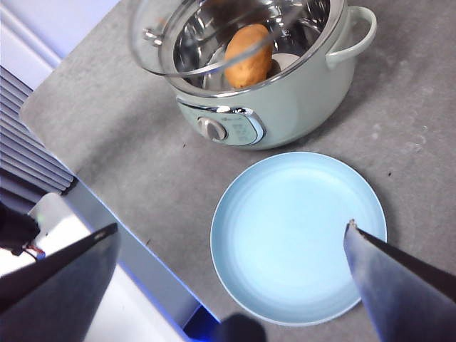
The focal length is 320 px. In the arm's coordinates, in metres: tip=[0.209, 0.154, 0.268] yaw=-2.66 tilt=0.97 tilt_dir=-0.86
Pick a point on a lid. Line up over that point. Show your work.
Lid: pixel (179, 38)
Going straight down, the gripper lands at: (306, 317)
Error right in the image ≈ -0.119 m
Error up in the image ≈ 0.344 m
Image right, in the arm's axes = (cos(yaw), sin(yaw)) = (cos(-2.66), sin(-2.66)) = (-0.886, -0.463)
Image up, in the arm's axes = (-sin(yaw), cos(yaw)) = (0.463, -0.886)
Move = error right × image right + error up × image up = -0.119 × (-0.886, -0.463) + 0.344 × (0.463, -0.886) = (0.265, -0.250) m
New position = tip + move = (0.209, 0.154) + (0.265, -0.250) = (0.474, -0.096) m
Distance to move = √(0.265² + (-0.250)²) = 0.364 m
Already lined up (within 0.02 m)? 0.364 ≥ 0.02, so no
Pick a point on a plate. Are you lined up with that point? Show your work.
Plate: pixel (282, 215)
Going straight down, the gripper lands at: (306, 317)
Error right in the image ≈ -0.016 m
Error up in the image ≈ 0.117 m
Image right, in the arm's axes = (cos(yaw), sin(yaw)) = (cos(-2.66), sin(-2.66)) = (-0.886, -0.463)
Image up, in the arm's axes = (-sin(yaw), cos(yaw)) = (0.463, -0.886)
Move = error right × image right + error up × image up = -0.016 × (-0.886, -0.463) + 0.117 × (0.463, -0.886) = (0.068, -0.096) m
New position = tip + move = (0.209, 0.154) + (0.068, -0.096) = (0.277, 0.058) m
Distance to move = √(0.068² + (-0.096)²) = 0.118 m
Lined up (within 0.02 m)? 0.118 ≥ 0.02, so no
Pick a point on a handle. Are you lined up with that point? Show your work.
Handle: pixel (357, 12)
Going straight down, the gripper lands at: (306, 317)
Error right in the image ≈ 0.104 m
Error up in the image ≈ 0.287 m
Image right, in the arm's axes = (cos(yaw), sin(yaw)) = (cos(-2.66), sin(-2.66)) = (-0.886, -0.463)
Image up, in the arm's axes = (-sin(yaw), cos(yaw)) = (0.463, -0.886)
Move = error right × image right + error up × image up = 0.104 × (-0.886, -0.463) + 0.287 × (0.463, -0.886) = (0.041, -0.302) m
New position = tip + move = (0.209, 0.154) + (0.041, -0.302) = (0.250, -0.148) m
Distance to move = √(0.041² + (-0.302)²) = 0.305 m
Lined up (within 0.02 m)? 0.305 ≥ 0.02, so no
